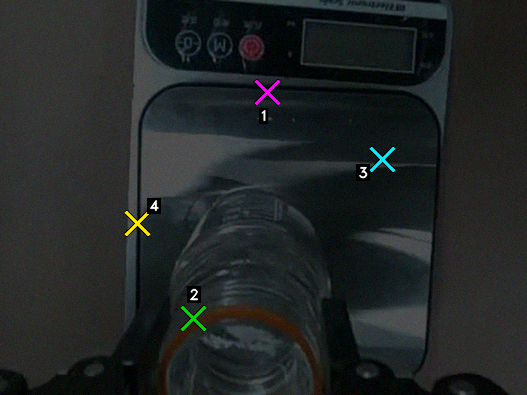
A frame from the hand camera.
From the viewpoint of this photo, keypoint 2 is 13.1 centimetres away.
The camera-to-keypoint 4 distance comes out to 24.0 centimetres.
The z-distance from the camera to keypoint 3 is 24.2 centimetres.
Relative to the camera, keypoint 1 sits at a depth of 23.7 centimetres.
